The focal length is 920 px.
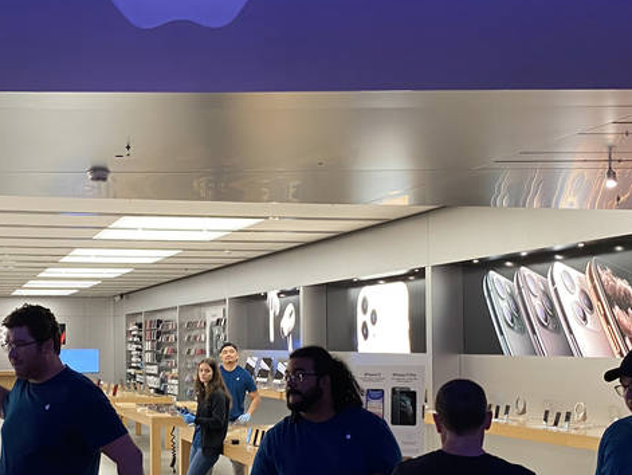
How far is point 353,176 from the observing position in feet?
16.0

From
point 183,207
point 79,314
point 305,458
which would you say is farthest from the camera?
point 79,314

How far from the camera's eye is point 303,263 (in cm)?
1263

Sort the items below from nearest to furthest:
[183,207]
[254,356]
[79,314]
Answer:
[183,207]
[254,356]
[79,314]

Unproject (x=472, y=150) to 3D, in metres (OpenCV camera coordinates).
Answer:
(0.67, -0.37, 4.27)

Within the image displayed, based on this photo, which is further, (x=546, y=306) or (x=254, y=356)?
(x=254, y=356)

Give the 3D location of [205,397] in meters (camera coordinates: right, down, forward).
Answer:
(-0.89, 1.30, 7.38)

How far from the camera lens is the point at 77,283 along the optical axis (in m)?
18.5

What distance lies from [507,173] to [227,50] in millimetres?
2168

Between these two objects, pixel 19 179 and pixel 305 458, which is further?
pixel 19 179

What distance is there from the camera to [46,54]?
291 cm

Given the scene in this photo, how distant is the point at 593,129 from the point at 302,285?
8.99 meters

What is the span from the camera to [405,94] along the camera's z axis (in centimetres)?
315

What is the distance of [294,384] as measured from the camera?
9.96ft

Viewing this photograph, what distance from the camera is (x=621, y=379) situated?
2.94 m

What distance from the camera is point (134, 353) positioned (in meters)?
24.2

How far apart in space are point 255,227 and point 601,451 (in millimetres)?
7260

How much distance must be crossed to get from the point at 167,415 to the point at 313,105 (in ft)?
25.9

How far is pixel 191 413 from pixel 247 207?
9.68 ft

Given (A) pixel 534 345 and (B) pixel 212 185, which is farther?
(A) pixel 534 345

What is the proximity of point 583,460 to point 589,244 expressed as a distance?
1814mm

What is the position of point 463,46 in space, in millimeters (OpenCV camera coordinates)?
(455, -601, 3117)

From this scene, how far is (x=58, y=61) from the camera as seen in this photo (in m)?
2.92
